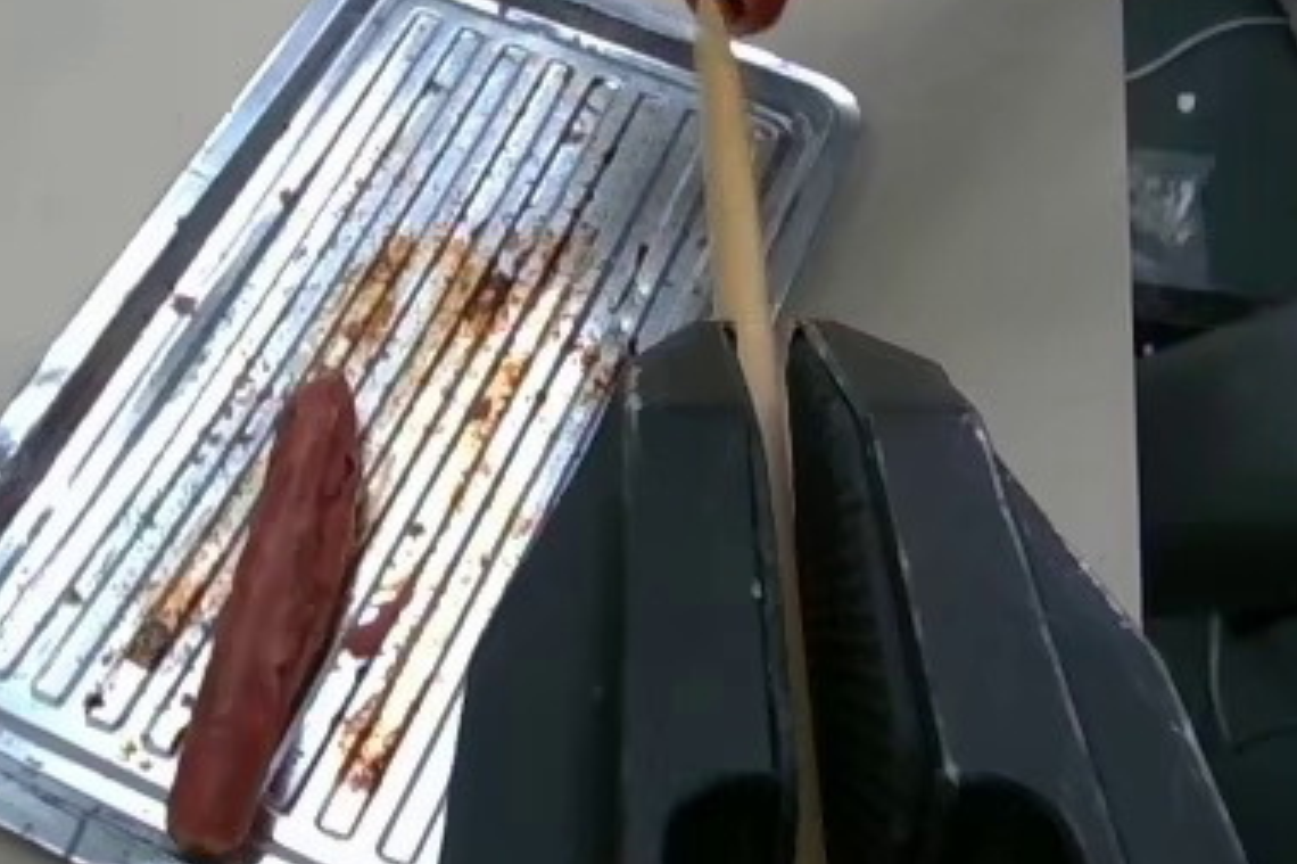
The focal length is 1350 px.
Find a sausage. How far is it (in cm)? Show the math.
Pixel: (302, 541)
Edge pixels: (206, 856), (347, 392)
Apparent size = √((347 - 206)² + (856 - 392)²) = 485 px
True size ≈ 9.3 cm
Distance = focal length × true size / apparent size = 1350 × 9.3 / 485 = 25.9 cm
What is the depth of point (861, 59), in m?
0.353
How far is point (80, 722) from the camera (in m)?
0.254
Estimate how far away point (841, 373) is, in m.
0.081
